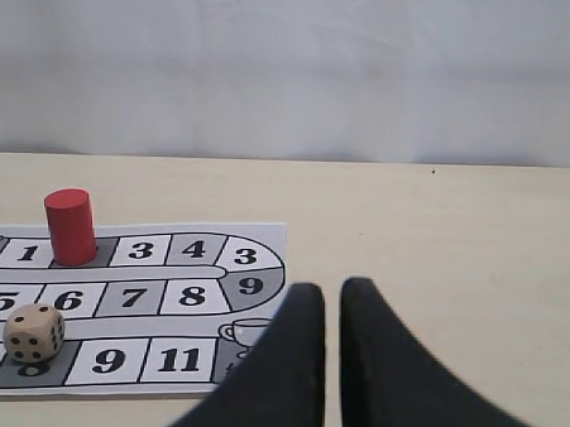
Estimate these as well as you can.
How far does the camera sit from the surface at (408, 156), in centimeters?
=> Depth: 71.4 centimeters.
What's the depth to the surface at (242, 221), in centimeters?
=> Estimated at 58.8 centimeters.
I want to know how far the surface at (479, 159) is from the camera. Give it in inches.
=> The depth is 28.2 inches.
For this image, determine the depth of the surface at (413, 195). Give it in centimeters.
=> That's 64.2 centimeters.
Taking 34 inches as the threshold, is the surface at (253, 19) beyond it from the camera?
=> no
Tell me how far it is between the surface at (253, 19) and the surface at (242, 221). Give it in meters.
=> I get 0.214 meters.
